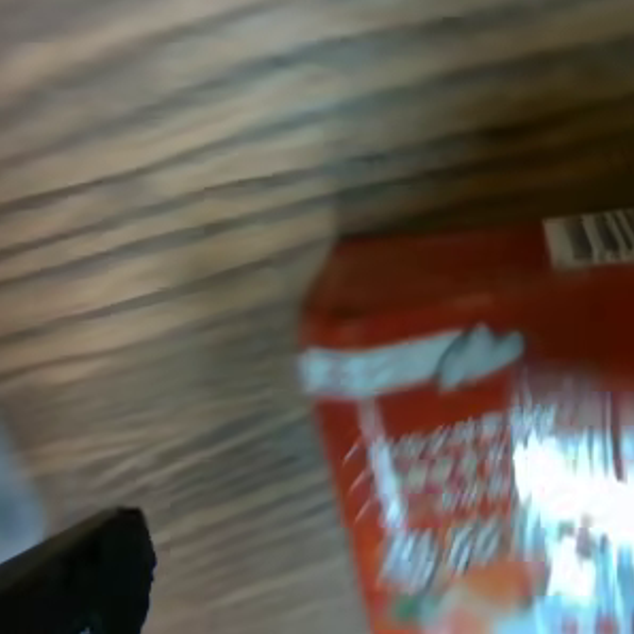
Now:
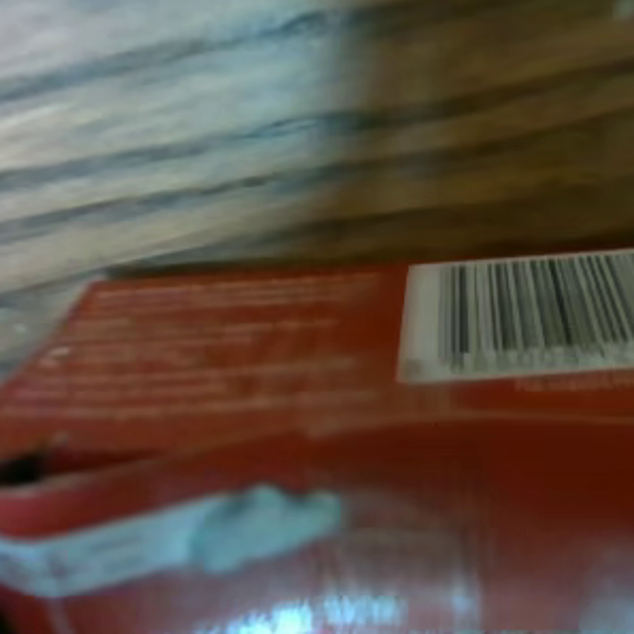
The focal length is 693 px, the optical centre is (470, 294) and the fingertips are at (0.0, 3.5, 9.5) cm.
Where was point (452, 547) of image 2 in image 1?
[591, 371]
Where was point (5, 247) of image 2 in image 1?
[274, 224]
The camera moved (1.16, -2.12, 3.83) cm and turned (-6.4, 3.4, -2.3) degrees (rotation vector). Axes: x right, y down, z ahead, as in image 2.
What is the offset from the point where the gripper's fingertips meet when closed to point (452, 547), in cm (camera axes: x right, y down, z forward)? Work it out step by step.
Match in image 1: (591, 371)
Lens distortion: small
Corrected for the turn = (591, 371) rotated by (6.4, -3.4, 2.3) degrees = (547, 297)
Shift in y = 297 − 547 = -250 px
Pixels from centre = 297 − 294 = 3 px
Depth = (focal length × move down − pixels from centre × move ahead) / shift = (693 × (-2.12) − 3 × 3.83) / (-250) = (-1469.16 − 11.49) / (-250) = -1480.65 / (-250) = 5.9 cm
Right of the camera = (x − centre x) × depth / focal length = (452 − 470) × 5.9 / 693 = -0.2 cm
Down from the camera = (y − centre y) × depth / focal length = (547 − 294) × 5.9 / 693 = 2.2 cm
From the fingertips = (right, down, depth) − fingertips = (-0.2, 2.2, 5.9) − (0.0, 3.5, 9.5) = (-0.2, -1.3, -3.6) cm
Would the fingertips close on that exact spot? no
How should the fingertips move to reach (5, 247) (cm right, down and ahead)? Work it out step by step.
Match in image 1: (274, 224)
Lens distortion: small
Corrected for the turn = (274, 224) rotated by (6.4, -3.4, 2.3) degrees = (229, 133)
Shift in x = 229 − 5 = 224 px
Pixels from centre = 229 − 470 = -241 px
Depth = (focal length × move right − pixels from centre × move ahead) / shift = (693 × 1.16 − (-241) × 3.83) / 224 = (803.88 − (-923.03)) / 224 = 1726.91 / 224 = 7.7 cm
Right of the camera = (x − centre x) × depth / focal length = (5 − 470) × 7.7 / 693 = -5.2 cm
Down from the camera = (y − centre y) × depth / focal length = (247 − 294) × 7.7 / 693 = -0.5 cm
From the fingertips = (right, down, depth) − fingertips = (-5.2, -0.5, 7.7) − (0.0, 3.5, 9.5) = (-5.2, -4.0, -1.8) cm
Would the fingertips close on that exact spot? no
